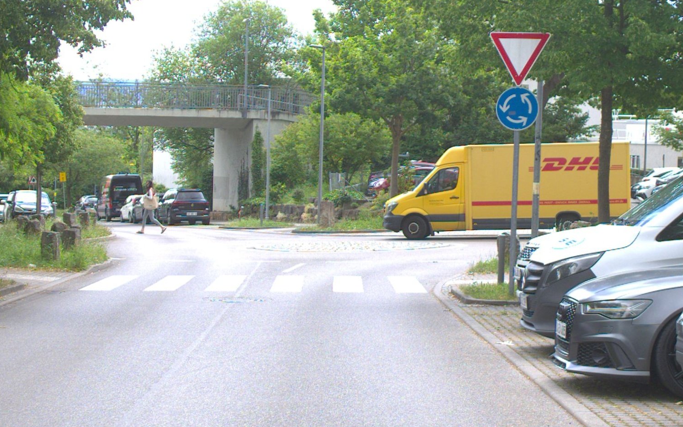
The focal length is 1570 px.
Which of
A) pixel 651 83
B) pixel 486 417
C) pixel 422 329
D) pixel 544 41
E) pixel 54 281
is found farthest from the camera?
pixel 54 281

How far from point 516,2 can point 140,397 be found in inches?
522

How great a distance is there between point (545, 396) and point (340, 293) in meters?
12.1

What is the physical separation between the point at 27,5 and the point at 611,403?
1196 cm

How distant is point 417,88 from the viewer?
53.5 meters

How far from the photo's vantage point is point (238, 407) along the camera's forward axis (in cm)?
1161

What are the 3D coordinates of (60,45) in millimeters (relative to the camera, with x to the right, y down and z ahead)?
(-3888, -2306, 21670)

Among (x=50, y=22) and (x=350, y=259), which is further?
(x=350, y=259)

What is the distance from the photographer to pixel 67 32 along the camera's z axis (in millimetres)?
21298

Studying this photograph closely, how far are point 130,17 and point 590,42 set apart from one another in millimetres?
6441

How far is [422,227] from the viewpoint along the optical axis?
44878mm

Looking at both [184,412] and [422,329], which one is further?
[422,329]

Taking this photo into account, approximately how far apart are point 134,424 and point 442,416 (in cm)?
218

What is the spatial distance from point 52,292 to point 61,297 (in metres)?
0.74

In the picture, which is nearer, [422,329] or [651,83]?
[422,329]

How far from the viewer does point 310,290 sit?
2465cm

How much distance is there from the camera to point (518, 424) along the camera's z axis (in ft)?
35.0

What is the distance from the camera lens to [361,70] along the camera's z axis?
55318mm

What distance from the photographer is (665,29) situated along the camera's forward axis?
828 inches

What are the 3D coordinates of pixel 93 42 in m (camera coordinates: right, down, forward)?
(-3.54, -2.43, 22.33)

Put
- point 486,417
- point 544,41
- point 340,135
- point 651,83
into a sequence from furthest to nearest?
point 340,135 > point 651,83 > point 544,41 > point 486,417

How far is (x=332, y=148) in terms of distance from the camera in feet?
223

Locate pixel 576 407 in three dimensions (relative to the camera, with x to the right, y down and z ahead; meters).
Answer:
(1.68, 1.38, 11.22)
